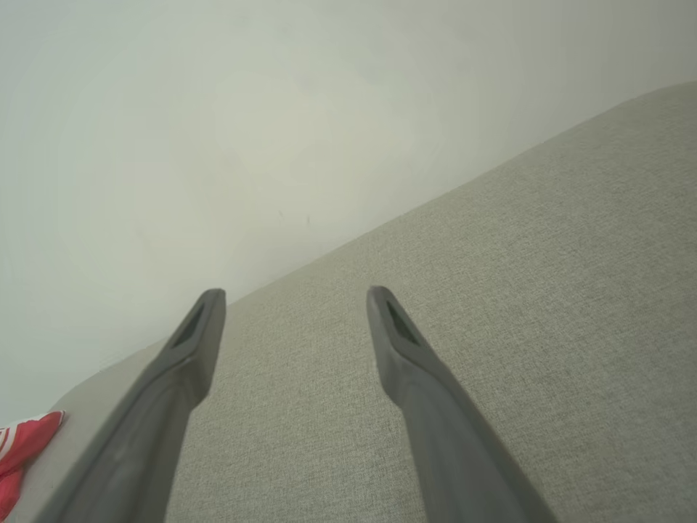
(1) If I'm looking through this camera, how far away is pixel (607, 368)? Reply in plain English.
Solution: From the viewpoint of this photo, pixel (607, 368) is 19.0 cm away.
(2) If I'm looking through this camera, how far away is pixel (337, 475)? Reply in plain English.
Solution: From the viewpoint of this photo, pixel (337, 475) is 20.8 cm away.
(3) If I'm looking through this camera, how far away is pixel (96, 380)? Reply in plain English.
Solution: From the viewpoint of this photo, pixel (96, 380) is 54.1 cm away.
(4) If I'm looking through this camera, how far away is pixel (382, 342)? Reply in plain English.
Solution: From the viewpoint of this photo, pixel (382, 342) is 9.2 cm away.
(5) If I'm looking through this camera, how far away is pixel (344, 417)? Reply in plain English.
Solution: From the viewpoint of this photo, pixel (344, 417) is 23.8 cm away.
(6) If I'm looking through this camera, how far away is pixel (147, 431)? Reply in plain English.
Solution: From the viewpoint of this photo, pixel (147, 431) is 6.3 cm away.
